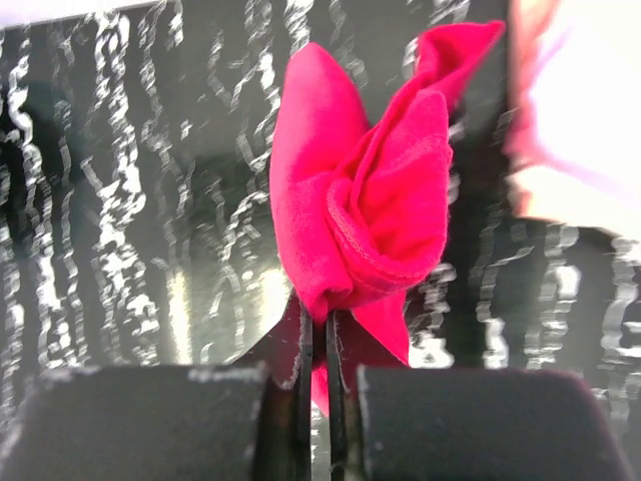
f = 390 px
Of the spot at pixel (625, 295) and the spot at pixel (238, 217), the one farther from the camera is the spot at pixel (238, 217).
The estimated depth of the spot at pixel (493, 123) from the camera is 33.1 centimeters.
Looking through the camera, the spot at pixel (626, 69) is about 28.1 centimeters away.
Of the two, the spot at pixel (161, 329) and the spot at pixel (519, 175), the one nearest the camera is the spot at pixel (519, 175).
